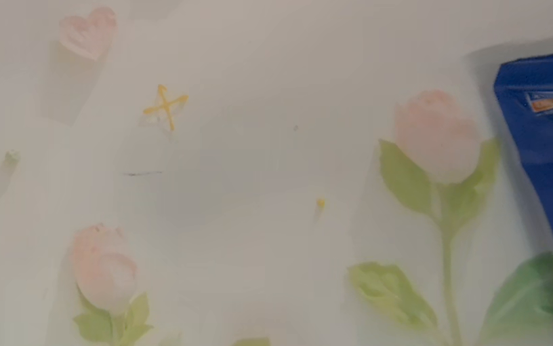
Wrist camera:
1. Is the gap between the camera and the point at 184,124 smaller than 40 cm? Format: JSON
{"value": true}
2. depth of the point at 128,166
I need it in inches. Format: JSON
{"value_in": 9.8}
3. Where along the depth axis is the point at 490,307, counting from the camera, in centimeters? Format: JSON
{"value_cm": 26.5}
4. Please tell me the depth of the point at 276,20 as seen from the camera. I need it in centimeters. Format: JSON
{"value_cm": 27.9}
